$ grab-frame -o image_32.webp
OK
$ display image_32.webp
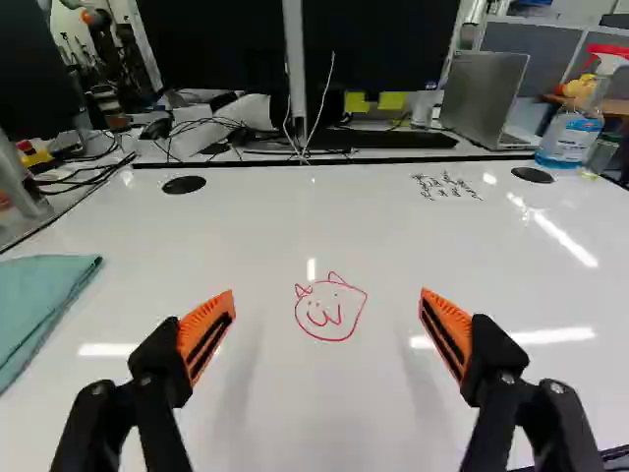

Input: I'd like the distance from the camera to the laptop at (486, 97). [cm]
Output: About 65.9 centimetres.
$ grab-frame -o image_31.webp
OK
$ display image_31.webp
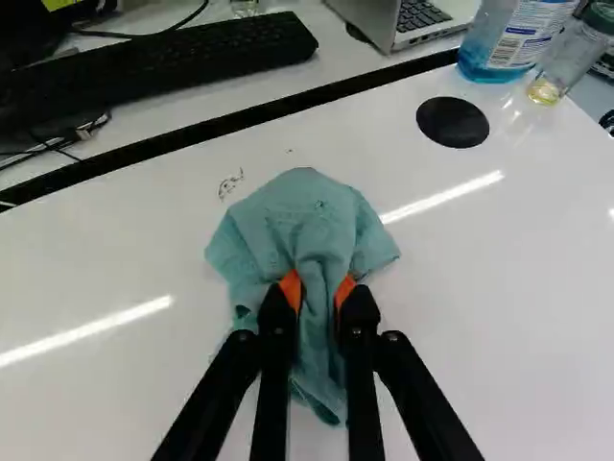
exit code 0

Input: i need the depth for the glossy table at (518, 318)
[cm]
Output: About 20.0 centimetres.
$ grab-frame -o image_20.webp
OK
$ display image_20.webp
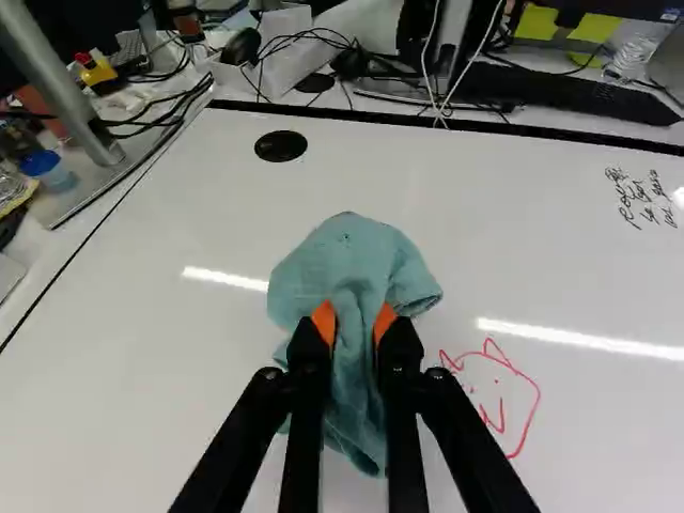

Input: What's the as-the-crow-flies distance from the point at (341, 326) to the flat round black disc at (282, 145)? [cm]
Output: About 39.1 centimetres.
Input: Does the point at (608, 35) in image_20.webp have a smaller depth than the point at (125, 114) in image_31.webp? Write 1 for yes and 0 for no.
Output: 0
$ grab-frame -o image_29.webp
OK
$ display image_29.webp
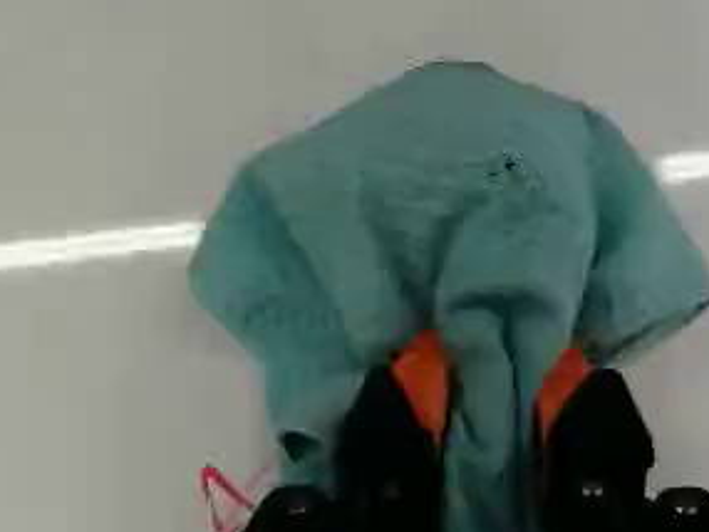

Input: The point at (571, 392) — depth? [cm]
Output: About 12.9 centimetres.
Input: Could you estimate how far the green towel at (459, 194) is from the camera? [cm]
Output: About 15.3 centimetres.
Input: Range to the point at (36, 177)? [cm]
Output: About 26.6 centimetres.
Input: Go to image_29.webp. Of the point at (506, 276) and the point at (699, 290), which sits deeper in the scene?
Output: The point at (699, 290).
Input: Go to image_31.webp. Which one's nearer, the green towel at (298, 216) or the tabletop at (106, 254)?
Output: The green towel.
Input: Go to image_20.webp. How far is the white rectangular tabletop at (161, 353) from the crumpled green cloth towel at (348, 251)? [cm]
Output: About 22.8 centimetres.
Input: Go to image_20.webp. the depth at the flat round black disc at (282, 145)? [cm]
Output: About 42.6 centimetres.
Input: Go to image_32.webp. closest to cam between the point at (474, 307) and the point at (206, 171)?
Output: The point at (474, 307).
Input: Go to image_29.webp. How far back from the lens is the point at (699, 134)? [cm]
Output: About 21.2 centimetres.
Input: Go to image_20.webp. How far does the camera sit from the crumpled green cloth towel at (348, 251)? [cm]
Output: About 15.1 centimetres.
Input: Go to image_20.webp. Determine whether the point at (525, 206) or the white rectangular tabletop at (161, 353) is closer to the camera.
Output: The white rectangular tabletop at (161, 353).
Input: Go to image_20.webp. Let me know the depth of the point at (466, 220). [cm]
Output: About 34.2 centimetres.
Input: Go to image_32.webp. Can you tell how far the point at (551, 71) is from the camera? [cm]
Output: About 216.6 centimetres.
